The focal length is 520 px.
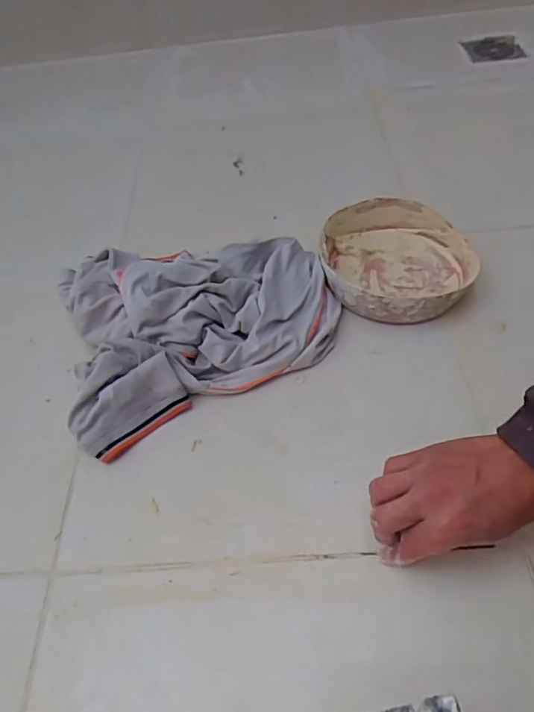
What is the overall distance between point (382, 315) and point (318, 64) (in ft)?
2.203

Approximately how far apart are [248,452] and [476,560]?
0.222m

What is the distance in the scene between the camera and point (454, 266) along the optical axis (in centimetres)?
64.5

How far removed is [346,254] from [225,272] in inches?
6.80

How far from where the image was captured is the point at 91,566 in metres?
0.455

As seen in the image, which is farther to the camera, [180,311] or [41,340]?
[41,340]

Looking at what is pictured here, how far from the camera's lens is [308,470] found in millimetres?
498

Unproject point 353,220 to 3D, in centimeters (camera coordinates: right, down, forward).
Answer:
(11.1, -17.5, 67.2)

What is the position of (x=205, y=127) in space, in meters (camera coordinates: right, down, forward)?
(-0.108, -0.402, 0.915)

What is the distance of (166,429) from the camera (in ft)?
1.750

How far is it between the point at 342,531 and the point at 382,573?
0.153ft

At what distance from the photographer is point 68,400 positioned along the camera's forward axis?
0.563m

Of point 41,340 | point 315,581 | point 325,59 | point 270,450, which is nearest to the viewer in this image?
point 315,581

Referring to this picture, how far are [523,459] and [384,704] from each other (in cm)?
20.8

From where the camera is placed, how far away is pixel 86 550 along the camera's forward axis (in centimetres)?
46.4

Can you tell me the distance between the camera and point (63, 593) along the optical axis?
44.4 centimetres

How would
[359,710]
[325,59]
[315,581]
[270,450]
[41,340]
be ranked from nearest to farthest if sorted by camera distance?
[359,710]
[315,581]
[270,450]
[41,340]
[325,59]

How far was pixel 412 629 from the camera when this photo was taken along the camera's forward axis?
0.407 meters

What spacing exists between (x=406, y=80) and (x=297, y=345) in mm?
666

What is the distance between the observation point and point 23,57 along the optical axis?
129.7 cm

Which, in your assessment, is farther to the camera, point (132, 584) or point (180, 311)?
point (180, 311)

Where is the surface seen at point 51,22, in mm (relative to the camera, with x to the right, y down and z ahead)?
(-508, -789, 1227)
